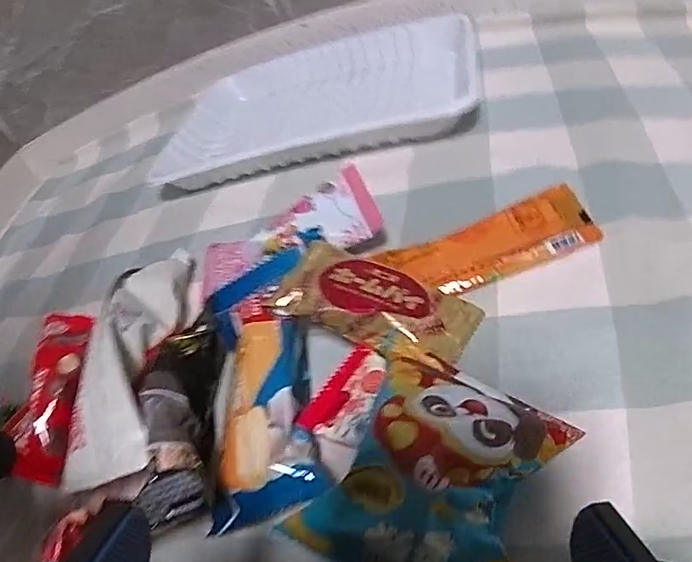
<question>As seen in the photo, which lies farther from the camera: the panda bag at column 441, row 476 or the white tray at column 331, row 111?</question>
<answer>the white tray</answer>
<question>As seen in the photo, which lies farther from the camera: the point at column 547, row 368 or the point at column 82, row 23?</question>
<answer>the point at column 82, row 23</answer>
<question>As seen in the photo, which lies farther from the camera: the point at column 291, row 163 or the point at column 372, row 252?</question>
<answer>the point at column 291, row 163</answer>
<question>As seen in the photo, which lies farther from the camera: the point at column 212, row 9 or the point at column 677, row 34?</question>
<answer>the point at column 212, row 9</answer>
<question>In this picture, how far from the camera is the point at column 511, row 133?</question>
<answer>approximately 32.1cm</answer>
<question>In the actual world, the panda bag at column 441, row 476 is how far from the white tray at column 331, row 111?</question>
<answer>approximately 35.4cm</answer>
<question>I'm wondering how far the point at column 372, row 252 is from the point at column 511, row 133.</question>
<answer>approximately 13.0cm</answer>
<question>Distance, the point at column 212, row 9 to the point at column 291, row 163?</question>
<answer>approximately 25.5cm</answer>
